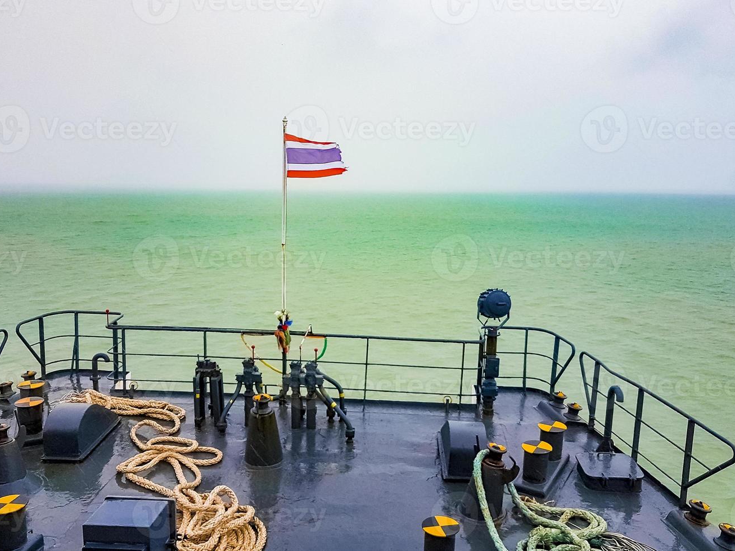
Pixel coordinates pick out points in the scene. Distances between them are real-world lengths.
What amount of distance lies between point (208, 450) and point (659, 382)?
19462mm

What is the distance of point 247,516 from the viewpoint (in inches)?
180

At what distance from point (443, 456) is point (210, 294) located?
96.3ft

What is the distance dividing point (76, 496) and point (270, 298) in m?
26.8

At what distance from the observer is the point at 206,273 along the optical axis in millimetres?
42896

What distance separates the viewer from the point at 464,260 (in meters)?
61.7

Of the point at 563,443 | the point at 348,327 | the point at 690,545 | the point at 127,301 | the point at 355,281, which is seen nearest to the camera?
the point at 690,545

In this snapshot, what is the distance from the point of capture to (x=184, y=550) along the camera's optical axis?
165 inches

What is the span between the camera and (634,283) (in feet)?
156

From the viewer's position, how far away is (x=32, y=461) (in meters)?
5.66

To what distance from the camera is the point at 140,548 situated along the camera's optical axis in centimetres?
357

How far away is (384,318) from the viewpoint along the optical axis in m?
27.4

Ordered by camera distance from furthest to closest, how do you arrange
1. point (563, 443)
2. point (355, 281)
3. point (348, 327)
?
point (355, 281)
point (348, 327)
point (563, 443)

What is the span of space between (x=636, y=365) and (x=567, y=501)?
1915 centimetres

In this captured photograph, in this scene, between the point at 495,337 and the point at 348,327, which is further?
the point at 348,327

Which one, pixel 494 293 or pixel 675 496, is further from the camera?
pixel 494 293

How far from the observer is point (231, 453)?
592cm

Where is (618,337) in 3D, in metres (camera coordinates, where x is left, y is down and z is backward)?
(-12.68, 3.11, -26.62)

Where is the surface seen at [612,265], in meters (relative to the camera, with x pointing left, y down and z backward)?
(-27.47, -1.10, -59.24)

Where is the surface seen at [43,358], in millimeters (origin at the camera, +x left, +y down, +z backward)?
(4898, 1261, -7976)

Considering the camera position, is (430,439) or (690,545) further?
(430,439)

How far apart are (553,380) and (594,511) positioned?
119 inches

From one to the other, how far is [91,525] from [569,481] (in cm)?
454
